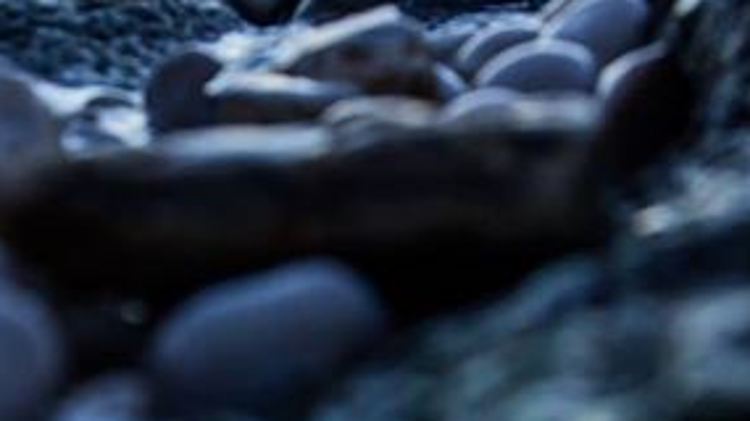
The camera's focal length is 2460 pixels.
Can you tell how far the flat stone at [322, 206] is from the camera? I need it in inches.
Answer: 24.3 inches
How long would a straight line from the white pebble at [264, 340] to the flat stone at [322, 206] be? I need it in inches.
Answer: 1.8 inches
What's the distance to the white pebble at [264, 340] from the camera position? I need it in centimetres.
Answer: 59.0 centimetres
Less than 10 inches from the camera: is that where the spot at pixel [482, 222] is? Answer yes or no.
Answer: no
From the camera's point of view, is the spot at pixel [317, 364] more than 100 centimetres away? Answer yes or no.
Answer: no
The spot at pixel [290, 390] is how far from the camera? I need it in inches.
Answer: 23.1 inches
